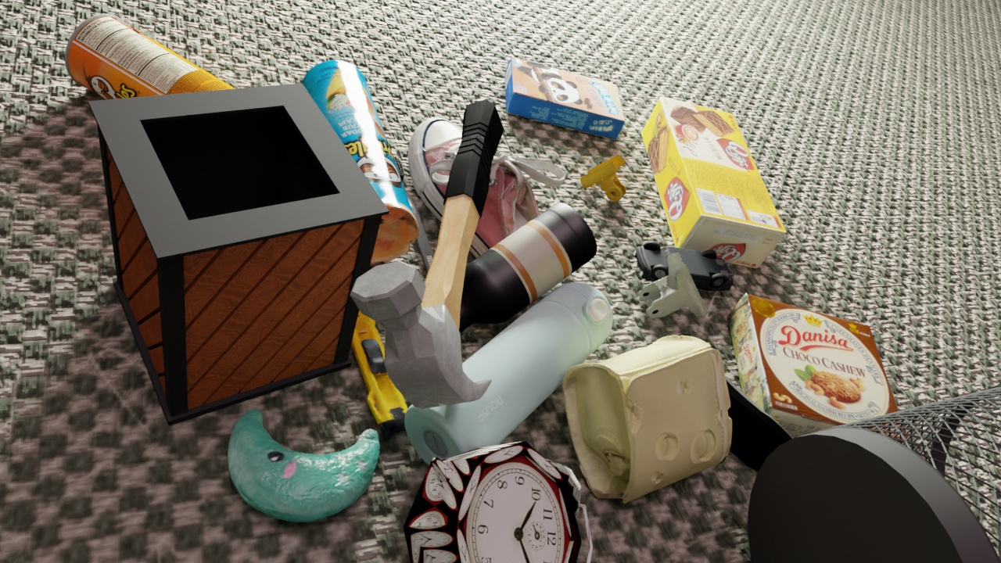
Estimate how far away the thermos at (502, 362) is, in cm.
58.0
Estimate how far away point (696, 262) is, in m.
0.742
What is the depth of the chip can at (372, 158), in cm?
69.2
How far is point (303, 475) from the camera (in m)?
0.479
